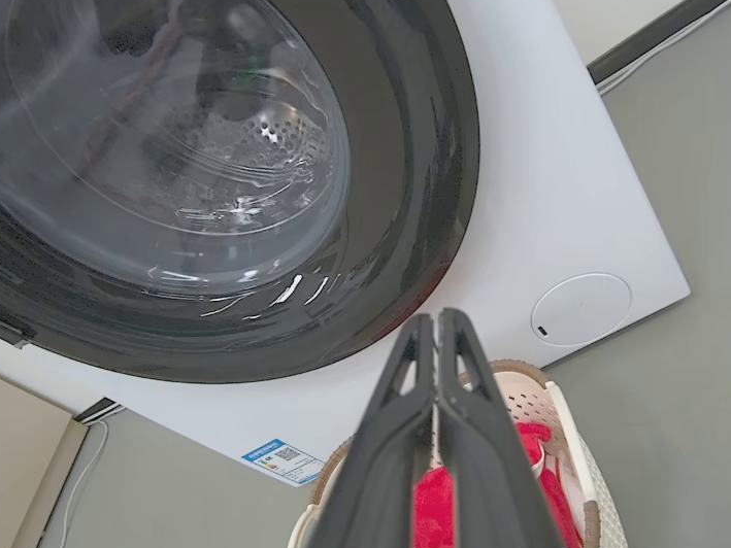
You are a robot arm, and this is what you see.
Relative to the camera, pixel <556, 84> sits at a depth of 0.41 meters.
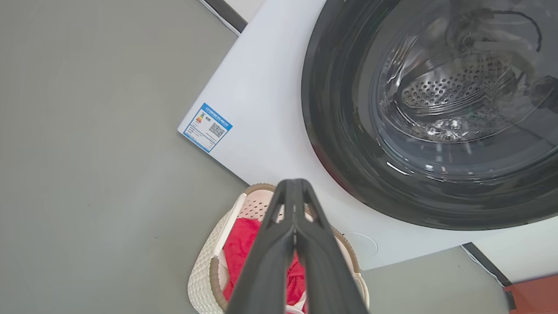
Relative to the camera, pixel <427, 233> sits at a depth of 0.59 meters.
